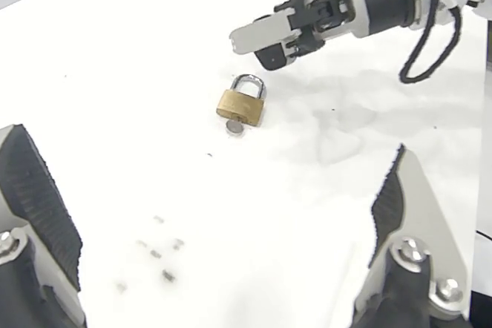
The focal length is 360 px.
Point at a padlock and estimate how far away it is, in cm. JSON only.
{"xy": [241, 101], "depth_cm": 35.3}
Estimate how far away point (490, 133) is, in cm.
144.6
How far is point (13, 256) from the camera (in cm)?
7.2
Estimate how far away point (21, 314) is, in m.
0.064
